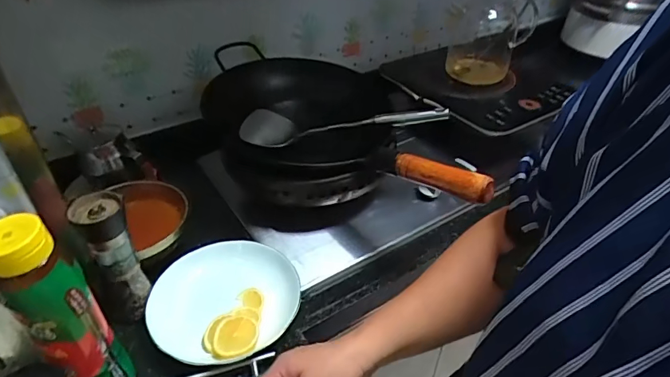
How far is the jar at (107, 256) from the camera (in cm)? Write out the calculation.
Endpoints: (89, 193), (133, 321)
Actual size ~ 17.1 cm
Apparent size = sqrt((133 - 89)**2 + (321 - 193)**2) = 135 px
Focal length ~ 440 px
Depth = focal length * actual size / apparent size = 440 * 17.1 / 135 = 55.7 cm
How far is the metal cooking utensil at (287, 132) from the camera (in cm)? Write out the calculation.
Endpoints: (244, 120), (448, 118)
Actual size ~ 35.3 cm
Apparent size = sqrt((448 - 244)**2 + (120 - 118)**2) = 204 px
Depth = focal length * actual size / apparent size = 440 * 35.3 / 204 = 76.1 cm
